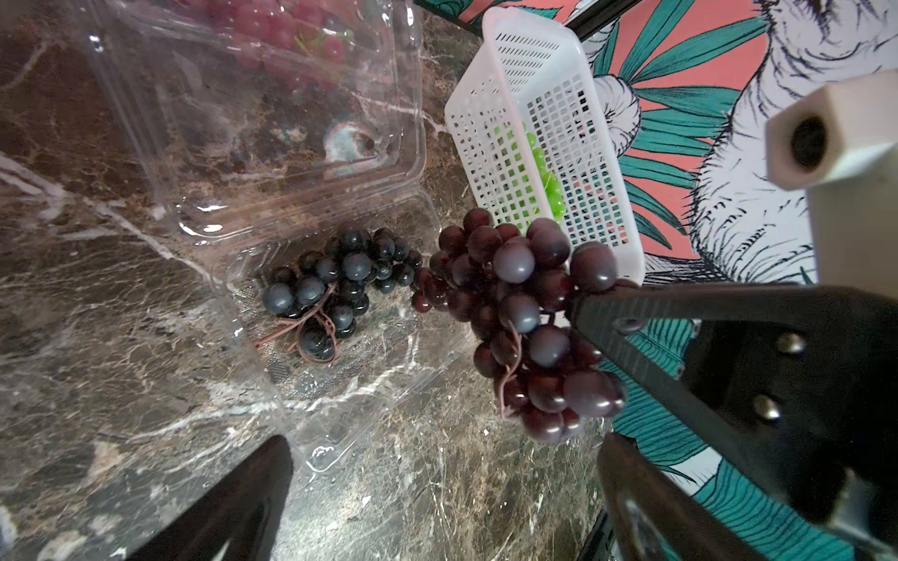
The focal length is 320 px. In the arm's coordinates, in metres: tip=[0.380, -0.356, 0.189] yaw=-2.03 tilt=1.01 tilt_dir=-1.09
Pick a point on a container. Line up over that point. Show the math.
Container: pixel (266, 96)
Going straight down, the gripper lands at: (270, 406)
Error right in the image ≈ -0.035 m
Error up in the image ≈ 0.211 m
Image right, in the arm's axes = (cos(yaw), sin(yaw)) = (cos(-2.03), sin(-2.03)) = (-0.443, -0.896)
Image up, in the arm's axes = (-sin(yaw), cos(yaw)) = (0.896, -0.443)
Move = error right · image right + error up · image up = -0.035 · (-0.443, -0.896) + 0.211 · (0.896, -0.443) = (0.205, -0.062) m
New position = tip + move = (0.380, -0.356) + (0.205, -0.062) = (0.585, -0.418) m
Distance to move = √(0.205² + (-0.062)²) = 0.214 m
Lined up already (within 0.02 m)? 0.214 ≥ 0.02, so no
